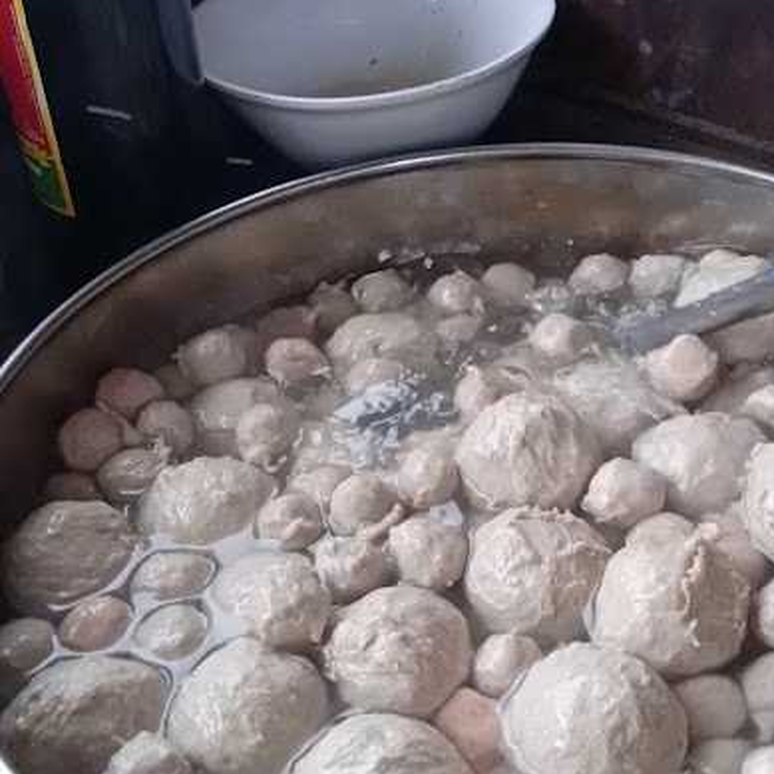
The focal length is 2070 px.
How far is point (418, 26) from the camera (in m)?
1.020
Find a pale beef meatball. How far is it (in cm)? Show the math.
Position in the image: (595, 727)
Edge pixels: (508, 699), (683, 757)
Span in the image = sqrt((683 - 508)^2 + (757 - 699)^2) = 184 px
Real span: about 6.3 cm
Depth = focal length * real span / span in the image = 2070 * 6.3 / 184 = 70.9 cm
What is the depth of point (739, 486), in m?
0.782
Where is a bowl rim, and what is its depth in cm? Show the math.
Position in the image: (379, 96)
Edge pixels: (203, 64), (558, 8)
Span in the image = sqrt((558 - 203)^2 + (64 - 8)^2) = 359 px
Real span: about 15.5 cm
Depth = focal length * real span / span in the image = 2070 * 15.5 / 359 = 89.4 cm
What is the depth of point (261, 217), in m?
0.871
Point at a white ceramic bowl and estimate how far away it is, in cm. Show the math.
Position in the image: (375, 50)
Edge pixels: (203, 66), (550, 22)
Span in the image = sqrt((550 - 203)^2 + (66 - 22)^2) = 350 px
Real span: about 16.9 cm
Depth = focal length * real span / span in the image = 2070 * 16.9 / 350 = 100.0 cm
